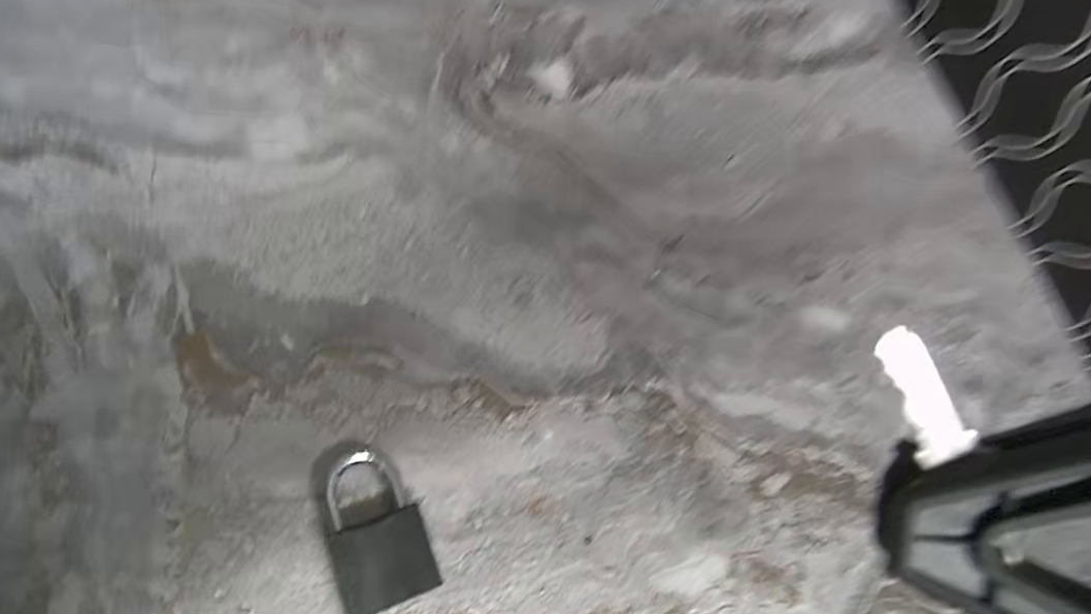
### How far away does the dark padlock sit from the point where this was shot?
23.2 cm

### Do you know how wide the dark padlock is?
3.1 cm

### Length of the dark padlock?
5.3 cm

